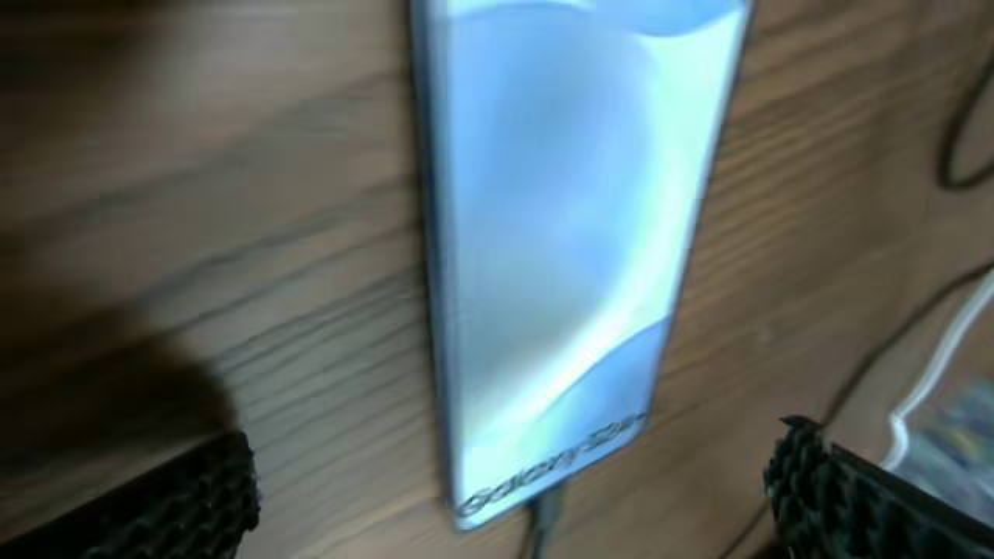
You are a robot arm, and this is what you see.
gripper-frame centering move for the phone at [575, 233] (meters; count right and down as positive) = 0.02, -0.03
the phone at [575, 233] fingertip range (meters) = 0.05
